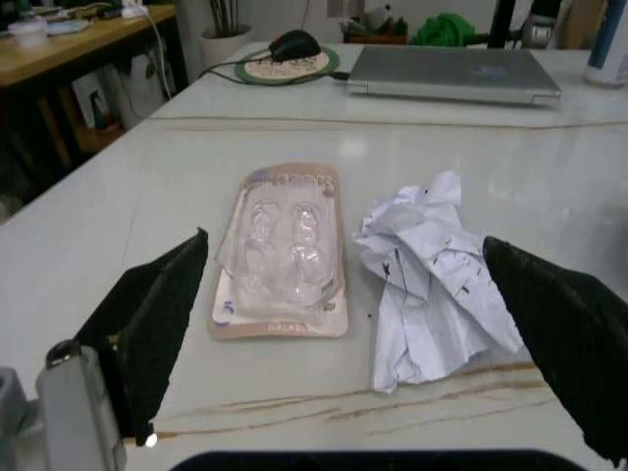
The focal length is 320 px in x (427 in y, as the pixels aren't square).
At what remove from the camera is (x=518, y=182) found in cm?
33.4

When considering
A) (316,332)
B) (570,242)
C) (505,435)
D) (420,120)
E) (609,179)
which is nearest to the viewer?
(505,435)

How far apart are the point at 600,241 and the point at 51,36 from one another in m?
1.520

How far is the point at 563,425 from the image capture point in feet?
0.588

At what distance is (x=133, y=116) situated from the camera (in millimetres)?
2310

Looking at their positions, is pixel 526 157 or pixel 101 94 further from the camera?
pixel 101 94

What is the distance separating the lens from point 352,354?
21.5cm

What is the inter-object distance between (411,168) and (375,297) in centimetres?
16.3

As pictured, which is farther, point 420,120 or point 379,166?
point 420,120

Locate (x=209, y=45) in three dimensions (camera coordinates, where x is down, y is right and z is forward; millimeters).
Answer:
(-893, -645, 1983)

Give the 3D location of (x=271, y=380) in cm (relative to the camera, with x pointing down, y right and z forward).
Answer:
(7.1, -2.7, 20.6)

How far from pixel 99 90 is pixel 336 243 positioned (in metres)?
2.743

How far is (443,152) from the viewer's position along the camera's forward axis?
1.245ft

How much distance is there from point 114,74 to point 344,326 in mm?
2559

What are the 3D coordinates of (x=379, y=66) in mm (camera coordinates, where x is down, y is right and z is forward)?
(-217, 115, 542)

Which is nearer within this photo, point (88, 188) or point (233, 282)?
point (233, 282)

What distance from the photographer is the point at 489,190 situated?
12.84 inches

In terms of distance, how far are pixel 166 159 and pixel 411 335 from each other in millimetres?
347

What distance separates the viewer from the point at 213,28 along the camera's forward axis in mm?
2416

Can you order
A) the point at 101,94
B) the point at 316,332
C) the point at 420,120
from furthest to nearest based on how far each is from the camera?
the point at 101,94 → the point at 420,120 → the point at 316,332

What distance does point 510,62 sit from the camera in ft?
1.717

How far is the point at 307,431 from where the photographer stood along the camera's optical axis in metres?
0.185

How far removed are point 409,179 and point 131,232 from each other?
0.292 m
